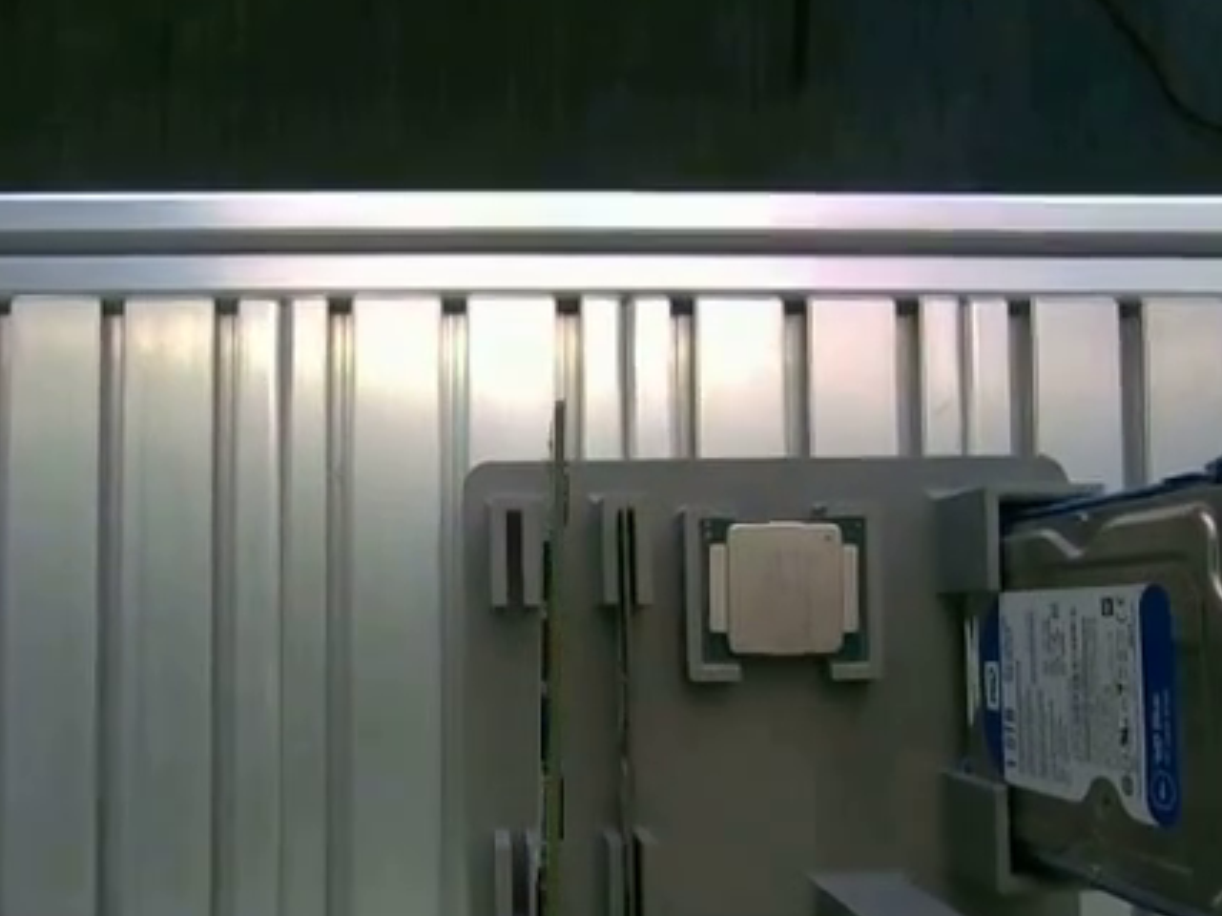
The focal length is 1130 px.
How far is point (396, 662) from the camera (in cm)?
38.8
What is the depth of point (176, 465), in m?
0.390
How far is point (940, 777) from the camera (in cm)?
38.0
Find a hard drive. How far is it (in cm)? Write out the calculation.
Location: (1171, 639)
Edges: (1173, 488), (1173, 914)
Span in pixels = 914 - 488 = 426 px
Physical span ≈ 10.2 cm
Depth = focal length * physical span / span in pixels = 1130 * 10.2 / 426 = 27.1 cm
